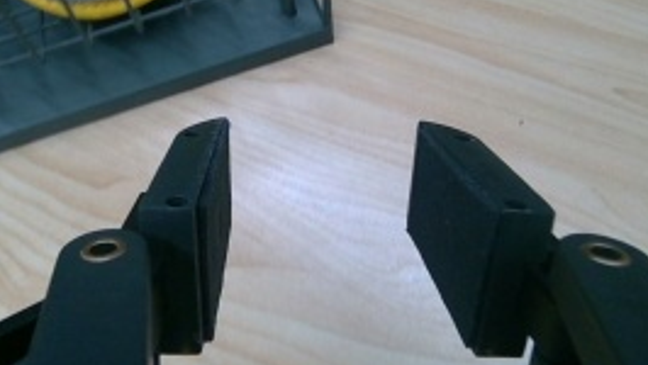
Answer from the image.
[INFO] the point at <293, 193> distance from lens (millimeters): 265
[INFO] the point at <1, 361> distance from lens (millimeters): 65
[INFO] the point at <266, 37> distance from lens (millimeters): 303
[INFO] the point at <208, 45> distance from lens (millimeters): 302
